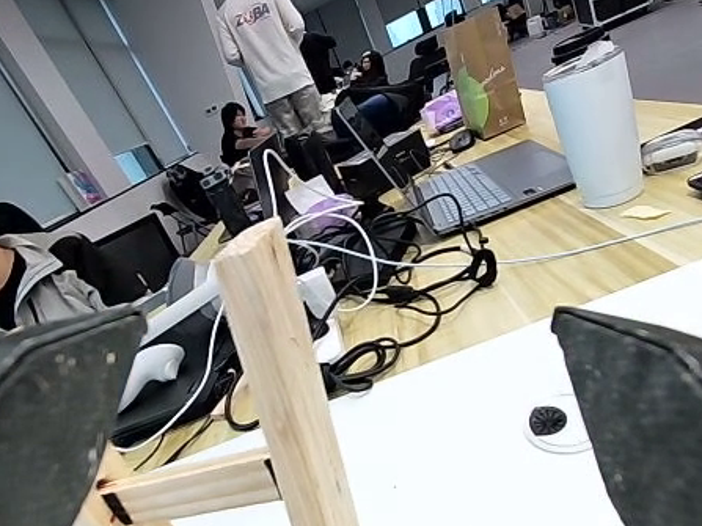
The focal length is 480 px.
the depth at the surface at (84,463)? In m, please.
0.074 m.
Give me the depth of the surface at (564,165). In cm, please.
76.5 cm.
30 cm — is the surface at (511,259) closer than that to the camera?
Nope.
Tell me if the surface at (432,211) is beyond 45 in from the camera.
Nope.
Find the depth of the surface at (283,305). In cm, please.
17.4 cm.
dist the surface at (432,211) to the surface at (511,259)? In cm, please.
25.4 cm.
